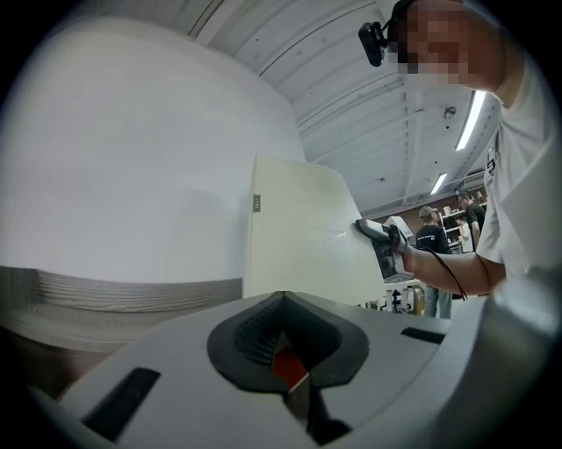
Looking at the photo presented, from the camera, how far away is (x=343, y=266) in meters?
0.19

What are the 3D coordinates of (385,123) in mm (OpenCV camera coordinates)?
(1642, -1621, 1470)

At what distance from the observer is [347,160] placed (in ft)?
7.89

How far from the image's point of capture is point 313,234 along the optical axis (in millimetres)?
204

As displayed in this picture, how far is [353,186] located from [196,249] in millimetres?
3920

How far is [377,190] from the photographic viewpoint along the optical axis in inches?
139.21

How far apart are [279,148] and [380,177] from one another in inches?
137.52

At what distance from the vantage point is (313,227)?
0.690 ft

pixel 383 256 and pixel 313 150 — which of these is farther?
pixel 313 150

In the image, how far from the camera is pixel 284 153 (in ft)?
2.54

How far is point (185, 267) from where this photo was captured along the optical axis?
0.861ft

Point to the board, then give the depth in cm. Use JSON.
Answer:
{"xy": [299, 232], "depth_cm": 19.8}

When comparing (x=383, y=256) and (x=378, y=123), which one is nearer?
(x=383, y=256)

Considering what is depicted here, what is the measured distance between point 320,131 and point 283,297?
7.624ft

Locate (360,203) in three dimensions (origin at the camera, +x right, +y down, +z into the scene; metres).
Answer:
(2.834, -0.784, 4.333)

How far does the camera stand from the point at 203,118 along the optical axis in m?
0.39

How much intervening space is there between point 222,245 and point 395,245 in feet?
1.41

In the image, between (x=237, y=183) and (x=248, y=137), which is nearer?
(x=237, y=183)
